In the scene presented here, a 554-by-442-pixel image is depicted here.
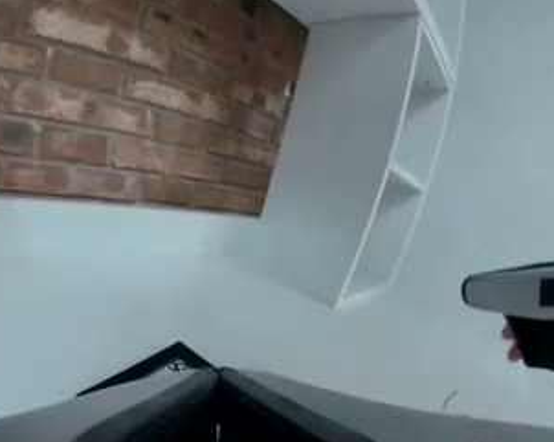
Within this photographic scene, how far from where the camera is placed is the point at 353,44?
0.466 m

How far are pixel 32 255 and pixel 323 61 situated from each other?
1.962 ft

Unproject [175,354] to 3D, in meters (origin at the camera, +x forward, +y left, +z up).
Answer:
(0.230, 0.091, -0.127)

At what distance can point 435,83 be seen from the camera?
0.583 meters

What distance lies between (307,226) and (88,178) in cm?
39.6

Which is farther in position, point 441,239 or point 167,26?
point 441,239

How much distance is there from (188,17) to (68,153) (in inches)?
12.59

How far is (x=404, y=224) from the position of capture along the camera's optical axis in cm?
66.3

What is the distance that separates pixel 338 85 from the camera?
487 mm

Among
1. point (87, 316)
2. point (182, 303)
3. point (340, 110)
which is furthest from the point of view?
point (340, 110)

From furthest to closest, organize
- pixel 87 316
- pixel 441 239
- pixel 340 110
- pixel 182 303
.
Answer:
pixel 441 239
pixel 340 110
pixel 182 303
pixel 87 316

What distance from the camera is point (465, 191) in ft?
2.027

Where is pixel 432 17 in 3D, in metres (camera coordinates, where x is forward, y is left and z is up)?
(0.412, -0.285, 0.348)

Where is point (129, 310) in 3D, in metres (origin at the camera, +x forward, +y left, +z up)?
(0.273, 0.163, -0.103)

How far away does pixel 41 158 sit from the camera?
0.319 meters

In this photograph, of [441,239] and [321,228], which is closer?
[321,228]

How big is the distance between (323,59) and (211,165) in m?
0.308

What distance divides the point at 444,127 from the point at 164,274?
68.2cm

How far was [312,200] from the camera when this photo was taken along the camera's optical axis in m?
0.519

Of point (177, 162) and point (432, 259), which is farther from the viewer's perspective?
point (432, 259)

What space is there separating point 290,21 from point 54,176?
611mm

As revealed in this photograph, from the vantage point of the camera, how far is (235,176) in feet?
2.040

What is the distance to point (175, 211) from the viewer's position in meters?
0.439
